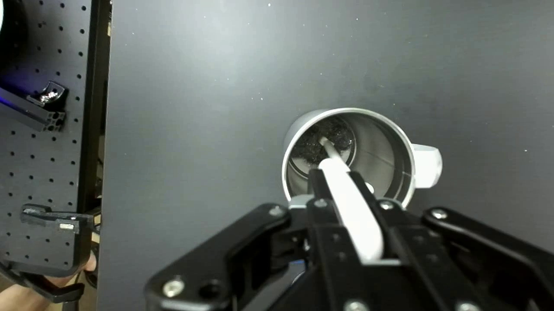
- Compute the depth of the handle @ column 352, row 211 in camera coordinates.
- The camera sees the handle @ column 352, row 211 at a depth of 129 mm.
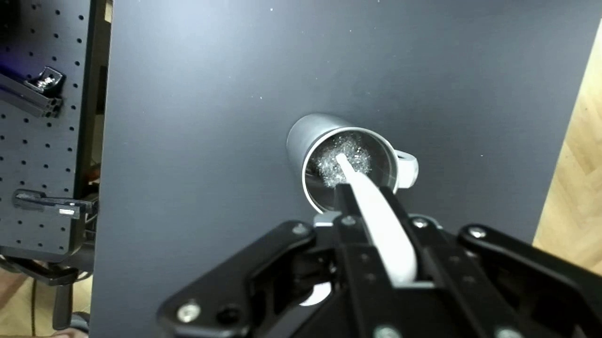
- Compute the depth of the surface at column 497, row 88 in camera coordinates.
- The camera sees the surface at column 497, row 88 at a depth of 524 mm.
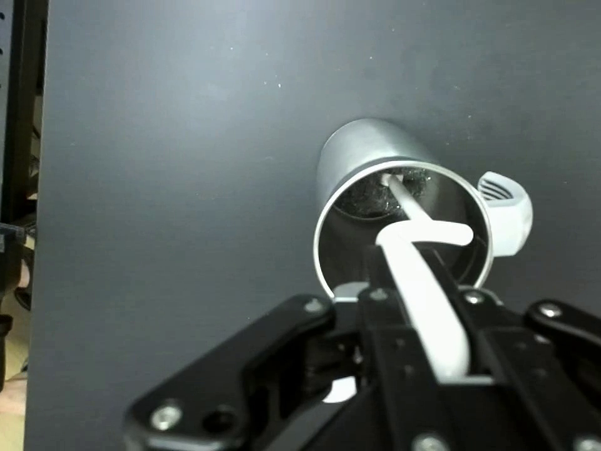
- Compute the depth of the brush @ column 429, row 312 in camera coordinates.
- The camera sees the brush @ column 429, row 312 at a depth of 122 mm.
